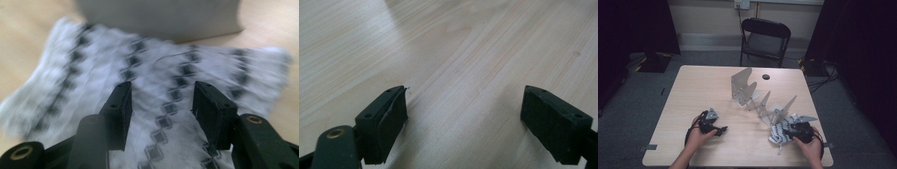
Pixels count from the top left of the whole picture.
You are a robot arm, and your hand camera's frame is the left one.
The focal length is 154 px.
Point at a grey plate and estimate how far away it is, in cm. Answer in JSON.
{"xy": [159, 13], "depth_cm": 13.6}
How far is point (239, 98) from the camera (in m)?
0.104
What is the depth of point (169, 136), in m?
0.094
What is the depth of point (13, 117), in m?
0.100
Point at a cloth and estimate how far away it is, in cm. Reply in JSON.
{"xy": [159, 66], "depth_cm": 12.5}
